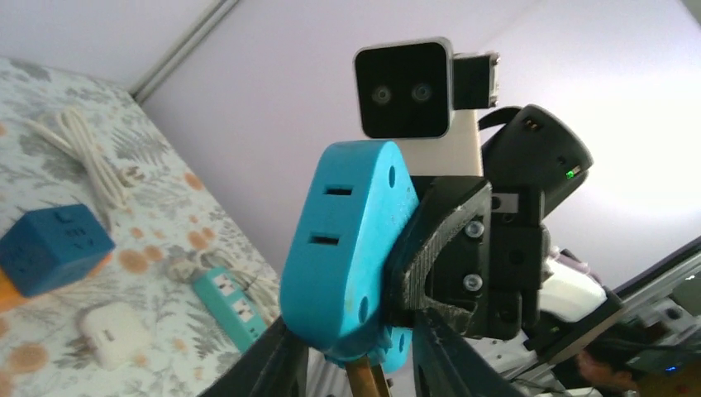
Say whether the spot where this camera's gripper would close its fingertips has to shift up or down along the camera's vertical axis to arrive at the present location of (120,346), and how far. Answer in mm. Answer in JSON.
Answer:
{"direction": "down", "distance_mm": 126}

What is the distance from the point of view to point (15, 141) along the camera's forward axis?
1.521ft

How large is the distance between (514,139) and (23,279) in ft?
1.40

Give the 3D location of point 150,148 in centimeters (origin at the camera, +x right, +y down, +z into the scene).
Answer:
(-40.0, -9.7, 70.6)

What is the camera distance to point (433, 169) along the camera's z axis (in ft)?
0.58

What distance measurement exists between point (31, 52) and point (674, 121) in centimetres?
114.1

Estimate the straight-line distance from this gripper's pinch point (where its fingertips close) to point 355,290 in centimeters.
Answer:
2.3

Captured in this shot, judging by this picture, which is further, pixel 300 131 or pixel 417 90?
pixel 300 131

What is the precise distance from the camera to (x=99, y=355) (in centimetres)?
36.5

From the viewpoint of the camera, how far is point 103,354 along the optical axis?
36.5 cm

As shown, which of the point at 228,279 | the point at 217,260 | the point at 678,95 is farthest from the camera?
the point at 678,95

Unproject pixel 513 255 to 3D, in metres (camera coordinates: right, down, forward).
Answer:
(0.070, 0.025, 0.154)

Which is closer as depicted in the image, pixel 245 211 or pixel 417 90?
pixel 417 90

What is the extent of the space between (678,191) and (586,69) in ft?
0.97

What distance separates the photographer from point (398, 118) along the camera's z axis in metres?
0.17

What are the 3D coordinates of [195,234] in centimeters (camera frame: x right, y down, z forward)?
(-28.2, 6.7, 64.1)

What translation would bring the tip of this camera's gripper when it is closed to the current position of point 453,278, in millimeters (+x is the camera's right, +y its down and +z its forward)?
(39, -2, 48)

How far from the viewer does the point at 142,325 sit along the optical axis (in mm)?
418

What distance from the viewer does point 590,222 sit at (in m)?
0.72

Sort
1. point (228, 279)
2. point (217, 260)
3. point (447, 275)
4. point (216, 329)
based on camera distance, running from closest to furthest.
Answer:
1. point (447, 275)
2. point (216, 329)
3. point (228, 279)
4. point (217, 260)

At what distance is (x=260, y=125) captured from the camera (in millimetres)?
797

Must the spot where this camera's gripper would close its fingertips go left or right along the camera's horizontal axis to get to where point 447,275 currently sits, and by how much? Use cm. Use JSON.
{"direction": "right", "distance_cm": 3.7}

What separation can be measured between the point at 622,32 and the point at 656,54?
0.07m

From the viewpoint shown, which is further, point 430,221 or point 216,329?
point 216,329

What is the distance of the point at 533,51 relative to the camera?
27.43 inches

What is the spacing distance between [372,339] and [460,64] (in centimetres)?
12.9

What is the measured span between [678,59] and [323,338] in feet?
2.94
